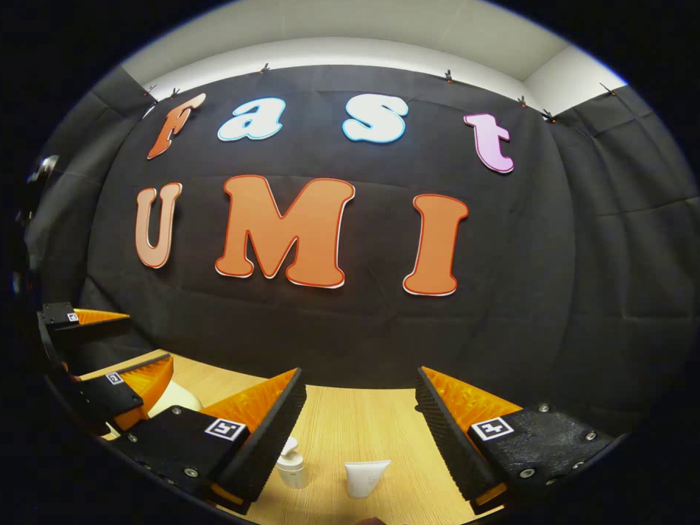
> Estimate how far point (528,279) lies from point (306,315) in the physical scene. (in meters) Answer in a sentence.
Measured point to point, point (306,315) and point (528,279) are 0.661 meters apart.
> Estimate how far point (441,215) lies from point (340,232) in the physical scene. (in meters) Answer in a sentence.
Measured point to point, point (340,232) and point (441,215) are 0.263 meters apart.
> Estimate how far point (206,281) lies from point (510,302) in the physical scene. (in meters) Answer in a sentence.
Measured point to point, point (510,302) and point (206,281) are 0.878 meters apart.
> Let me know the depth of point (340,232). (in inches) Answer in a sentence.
Seen from the camera, point (340,232) lies at a depth of 21.9 inches.
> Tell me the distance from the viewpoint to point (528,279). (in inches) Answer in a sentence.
Seen from the camera, point (528,279) lies at a depth of 22.5 inches.
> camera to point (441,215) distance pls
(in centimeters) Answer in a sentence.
Relative to the camera, point (441,215) sits at a depth of 56.4 centimeters.
